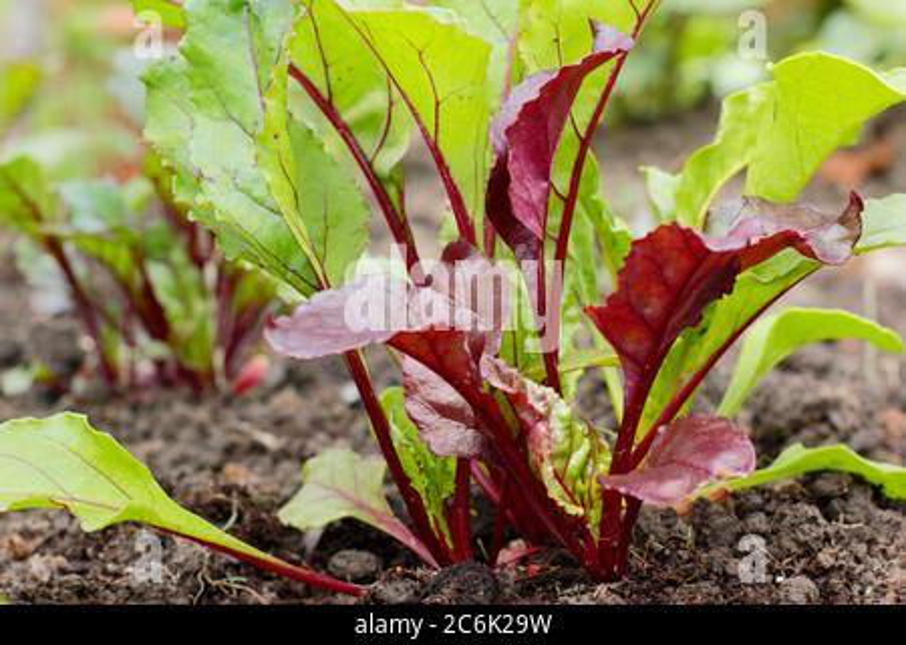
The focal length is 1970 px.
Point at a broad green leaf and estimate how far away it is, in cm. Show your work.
Pixel: (439, 85)
Opposite edges: (401, 11), (482, 212)
Apparent size = √((482 − 401)² + (212 − 11)²) = 217 px
Physical size ≈ 5.8 cm
Depth = focal length × physical size ÷ apparent size = 1970 × 5.8 ÷ 217 = 52.7 cm
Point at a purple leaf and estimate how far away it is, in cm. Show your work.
Pixel: (703, 279)
Opposite edges: (607, 337), (856, 196)
Apparent size = √((856 − 607)² + (337 − 196)²) = 286 px
Physical size ≈ 7.4 cm
Depth = focal length × physical size ÷ apparent size = 1970 × 7.4 ÷ 286 = 51.0 cm
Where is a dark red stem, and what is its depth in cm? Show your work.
Pixel: (395, 460)
Opposite edges: (349, 353), (441, 565)
Apparent size = √((441 − 349)² + (565 − 353)²) = 231 px
Physical size ≈ 6.7 cm
Depth = focal length × physical size ÷ apparent size = 1970 × 6.7 ÷ 231 = 57.1 cm
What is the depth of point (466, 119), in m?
0.544
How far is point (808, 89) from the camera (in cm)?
54.5
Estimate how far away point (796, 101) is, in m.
0.553
